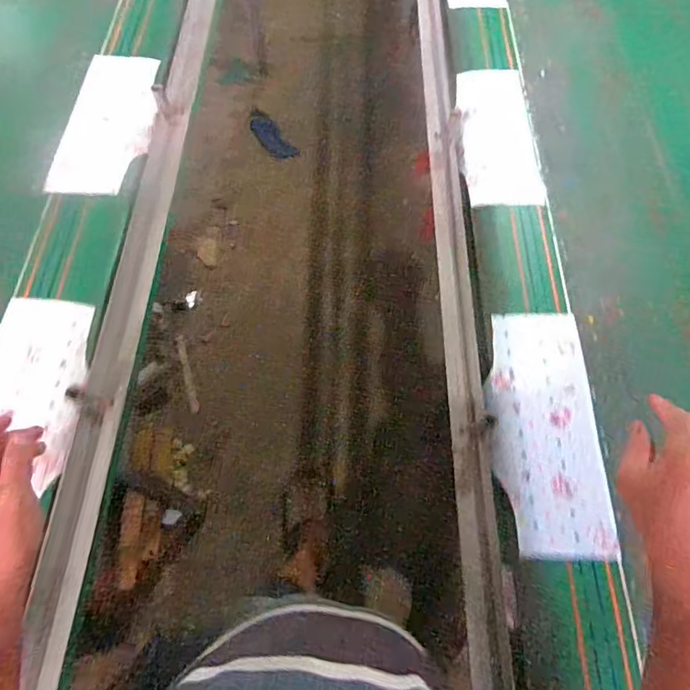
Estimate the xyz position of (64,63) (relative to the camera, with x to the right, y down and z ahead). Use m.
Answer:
(-0.757, -0.763, 1.353)

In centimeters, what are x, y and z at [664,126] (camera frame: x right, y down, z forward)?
(58.0, -39.7, 91.9)

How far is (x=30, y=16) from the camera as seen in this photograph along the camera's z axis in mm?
1280

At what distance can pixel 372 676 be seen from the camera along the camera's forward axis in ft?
1.31

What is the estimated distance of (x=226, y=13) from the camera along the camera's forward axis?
200.6cm

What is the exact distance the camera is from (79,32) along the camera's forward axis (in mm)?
1348

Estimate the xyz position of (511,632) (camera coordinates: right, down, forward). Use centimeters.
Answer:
(19.3, 33.2, 60.9)

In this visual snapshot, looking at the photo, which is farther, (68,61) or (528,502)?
(68,61)

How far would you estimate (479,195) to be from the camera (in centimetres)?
87.2

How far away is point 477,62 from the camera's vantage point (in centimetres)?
98.9

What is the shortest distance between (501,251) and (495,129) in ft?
0.90

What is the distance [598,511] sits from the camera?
648 mm

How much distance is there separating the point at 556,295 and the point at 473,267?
12.9 centimetres

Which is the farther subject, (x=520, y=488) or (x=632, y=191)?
(x=632, y=191)

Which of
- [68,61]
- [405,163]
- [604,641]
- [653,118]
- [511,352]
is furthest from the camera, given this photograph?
[405,163]

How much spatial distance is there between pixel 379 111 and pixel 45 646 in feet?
6.67

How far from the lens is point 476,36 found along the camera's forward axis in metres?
1.02

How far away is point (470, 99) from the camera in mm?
952

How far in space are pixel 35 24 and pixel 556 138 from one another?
1.33 meters

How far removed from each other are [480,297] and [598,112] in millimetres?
468

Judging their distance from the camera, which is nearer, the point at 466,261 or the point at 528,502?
the point at 528,502

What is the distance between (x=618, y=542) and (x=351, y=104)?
1.99 m

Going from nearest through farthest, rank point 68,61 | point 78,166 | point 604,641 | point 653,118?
point 604,641
point 78,166
point 653,118
point 68,61
